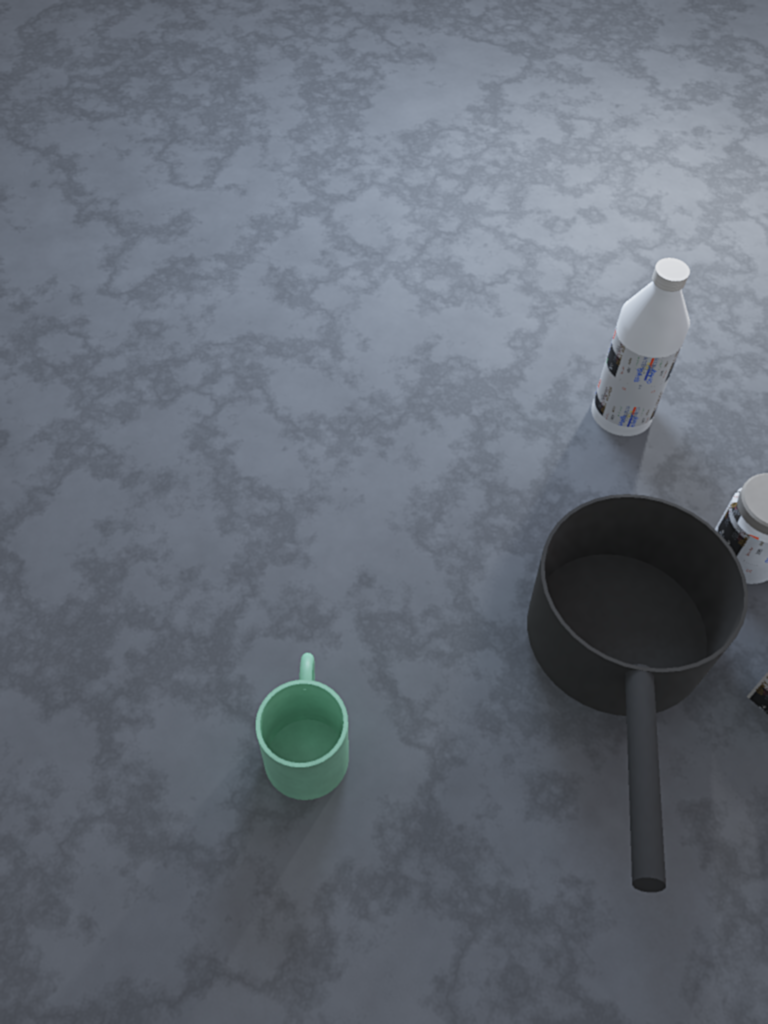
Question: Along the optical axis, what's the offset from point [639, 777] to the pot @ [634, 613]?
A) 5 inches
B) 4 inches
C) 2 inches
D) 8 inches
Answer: D

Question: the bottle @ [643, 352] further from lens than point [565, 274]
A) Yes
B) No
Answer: B

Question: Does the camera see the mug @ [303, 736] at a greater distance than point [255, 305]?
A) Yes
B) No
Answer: B

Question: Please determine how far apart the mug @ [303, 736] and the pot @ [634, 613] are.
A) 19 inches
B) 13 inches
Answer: B

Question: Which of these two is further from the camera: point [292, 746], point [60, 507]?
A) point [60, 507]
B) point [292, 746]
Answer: A

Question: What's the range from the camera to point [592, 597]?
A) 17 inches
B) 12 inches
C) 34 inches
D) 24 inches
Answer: C

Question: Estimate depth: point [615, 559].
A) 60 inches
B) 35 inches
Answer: B

